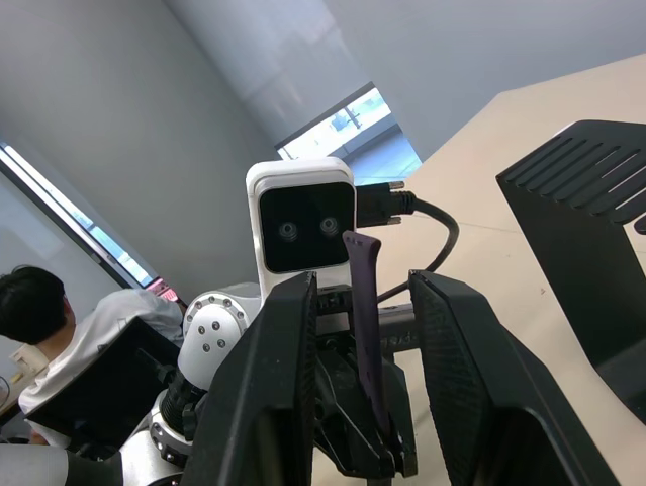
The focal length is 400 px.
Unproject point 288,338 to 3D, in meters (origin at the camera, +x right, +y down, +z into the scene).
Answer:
(-0.006, 0.016, 0.068)

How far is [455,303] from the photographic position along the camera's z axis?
0.075 meters

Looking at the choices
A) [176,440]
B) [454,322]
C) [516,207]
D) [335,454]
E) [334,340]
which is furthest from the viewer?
[176,440]

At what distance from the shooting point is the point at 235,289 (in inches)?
10.88

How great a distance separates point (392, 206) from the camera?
0.195 metres

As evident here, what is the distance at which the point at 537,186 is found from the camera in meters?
0.193

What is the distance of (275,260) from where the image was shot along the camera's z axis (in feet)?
0.584

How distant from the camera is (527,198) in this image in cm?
20.3

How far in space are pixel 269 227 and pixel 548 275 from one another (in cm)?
16.4

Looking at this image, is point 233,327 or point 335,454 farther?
point 233,327

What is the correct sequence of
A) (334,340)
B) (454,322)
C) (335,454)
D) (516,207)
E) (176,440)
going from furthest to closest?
(176,440) → (516,207) → (334,340) → (335,454) → (454,322)

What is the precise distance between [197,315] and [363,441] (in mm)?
196

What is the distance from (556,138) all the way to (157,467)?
33.1 cm

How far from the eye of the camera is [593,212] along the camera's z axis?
0.150 m

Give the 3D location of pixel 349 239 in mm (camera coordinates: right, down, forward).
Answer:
(6, -1, 97)

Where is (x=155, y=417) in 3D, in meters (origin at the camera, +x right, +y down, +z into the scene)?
(-0.123, 0.127, 0.290)

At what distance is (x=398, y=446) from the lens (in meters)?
0.091

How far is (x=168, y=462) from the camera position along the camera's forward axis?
0.288 m

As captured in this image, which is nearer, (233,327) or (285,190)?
(285,190)

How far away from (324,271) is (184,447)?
188 millimetres

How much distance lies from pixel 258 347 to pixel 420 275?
42mm

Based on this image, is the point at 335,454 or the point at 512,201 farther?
the point at 512,201

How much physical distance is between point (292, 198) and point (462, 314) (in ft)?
0.355
